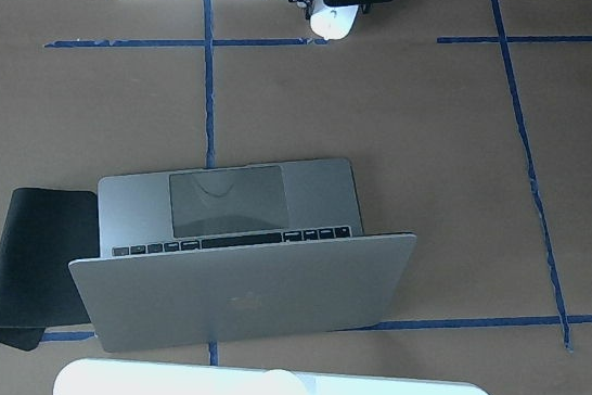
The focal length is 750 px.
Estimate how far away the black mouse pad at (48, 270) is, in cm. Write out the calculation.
Physical size: about 19.8 cm
Edges: (27, 352), (68, 188)
Size in pixels = sqrt((68 - 27)^2 + (352 - 188)^2) = 169 px
Distance from the camera = focal length * physical size / size in pixels = 750 * 19.8 / 169 = 87.9 cm
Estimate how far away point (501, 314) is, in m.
0.86
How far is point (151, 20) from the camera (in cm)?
101.2
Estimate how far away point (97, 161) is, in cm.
91.7
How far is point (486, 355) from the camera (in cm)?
84.1
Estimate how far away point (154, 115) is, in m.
0.95
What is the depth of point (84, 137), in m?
0.93
